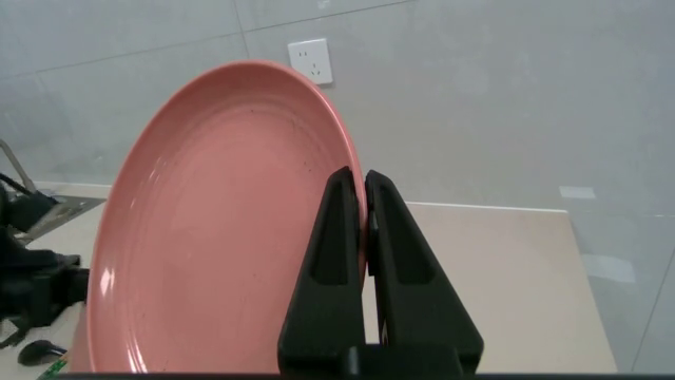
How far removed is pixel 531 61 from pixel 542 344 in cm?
41.7

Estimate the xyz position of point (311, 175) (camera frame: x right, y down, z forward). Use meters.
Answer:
(-0.009, -0.007, 0.145)

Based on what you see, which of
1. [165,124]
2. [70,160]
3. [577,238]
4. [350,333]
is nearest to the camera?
[350,333]

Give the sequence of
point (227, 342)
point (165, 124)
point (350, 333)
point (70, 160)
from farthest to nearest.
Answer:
point (70, 160) → point (165, 124) → point (227, 342) → point (350, 333)

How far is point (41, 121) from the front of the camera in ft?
3.856

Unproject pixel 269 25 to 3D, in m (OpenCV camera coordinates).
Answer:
(-0.127, -0.329, 0.673)

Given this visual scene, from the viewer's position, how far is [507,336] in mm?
418

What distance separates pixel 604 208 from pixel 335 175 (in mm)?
694

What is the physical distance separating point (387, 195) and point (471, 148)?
598 mm

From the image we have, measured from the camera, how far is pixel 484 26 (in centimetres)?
53.9

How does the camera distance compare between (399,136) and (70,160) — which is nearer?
(399,136)

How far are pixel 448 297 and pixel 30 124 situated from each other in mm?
1606

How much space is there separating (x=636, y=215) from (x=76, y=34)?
131.9cm

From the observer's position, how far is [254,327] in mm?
147

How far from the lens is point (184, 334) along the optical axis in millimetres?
163

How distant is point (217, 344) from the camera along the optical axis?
0.503 feet

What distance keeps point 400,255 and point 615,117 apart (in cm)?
63.4

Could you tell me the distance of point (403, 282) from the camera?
0.262 ft

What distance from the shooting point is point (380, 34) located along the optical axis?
1.982 feet

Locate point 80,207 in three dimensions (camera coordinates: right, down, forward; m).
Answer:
(-0.789, 0.046, 1.065)

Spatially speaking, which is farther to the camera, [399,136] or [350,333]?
[399,136]

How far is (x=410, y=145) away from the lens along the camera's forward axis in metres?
0.691

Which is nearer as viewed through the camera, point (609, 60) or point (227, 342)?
point (227, 342)
